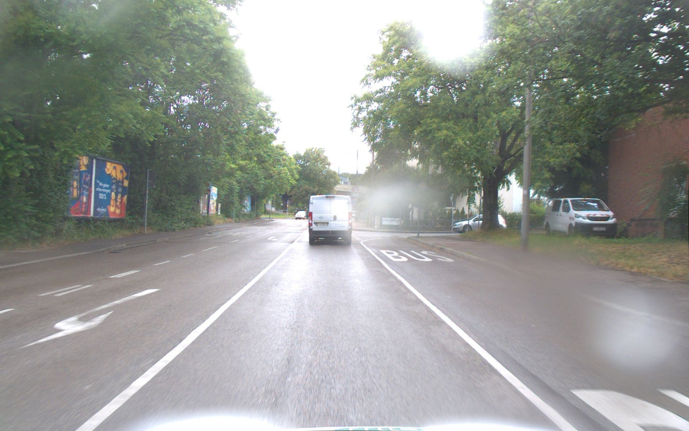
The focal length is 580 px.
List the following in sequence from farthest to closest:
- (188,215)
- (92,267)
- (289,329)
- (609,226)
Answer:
(188,215), (609,226), (92,267), (289,329)

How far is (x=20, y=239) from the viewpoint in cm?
1849

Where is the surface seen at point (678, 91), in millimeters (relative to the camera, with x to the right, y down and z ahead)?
(10026, -3519, 17717)

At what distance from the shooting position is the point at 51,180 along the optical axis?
21077 millimetres

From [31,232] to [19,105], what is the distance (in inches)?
157

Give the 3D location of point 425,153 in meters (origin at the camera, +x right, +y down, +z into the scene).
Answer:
(4.21, -3.12, 32.28)

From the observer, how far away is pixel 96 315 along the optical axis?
8208mm

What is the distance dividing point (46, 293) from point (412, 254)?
44.4ft

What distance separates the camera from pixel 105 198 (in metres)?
27.5

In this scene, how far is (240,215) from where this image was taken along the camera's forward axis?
6518 cm

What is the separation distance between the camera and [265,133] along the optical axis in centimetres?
4493

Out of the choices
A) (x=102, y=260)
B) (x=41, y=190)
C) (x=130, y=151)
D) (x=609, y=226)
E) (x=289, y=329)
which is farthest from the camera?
(x=130, y=151)

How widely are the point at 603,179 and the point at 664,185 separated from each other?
1270cm

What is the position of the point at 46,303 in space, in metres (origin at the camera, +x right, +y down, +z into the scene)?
(-4.98, 1.42, 9.49)

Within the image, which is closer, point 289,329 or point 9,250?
point 289,329

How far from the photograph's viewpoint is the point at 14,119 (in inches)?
653

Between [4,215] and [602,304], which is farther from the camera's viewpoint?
[4,215]

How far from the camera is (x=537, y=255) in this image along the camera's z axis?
64.2ft

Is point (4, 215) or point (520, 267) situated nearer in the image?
point (520, 267)

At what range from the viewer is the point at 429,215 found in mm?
49430

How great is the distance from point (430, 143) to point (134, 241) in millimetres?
15698

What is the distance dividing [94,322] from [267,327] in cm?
239

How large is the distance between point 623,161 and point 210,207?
34123 mm
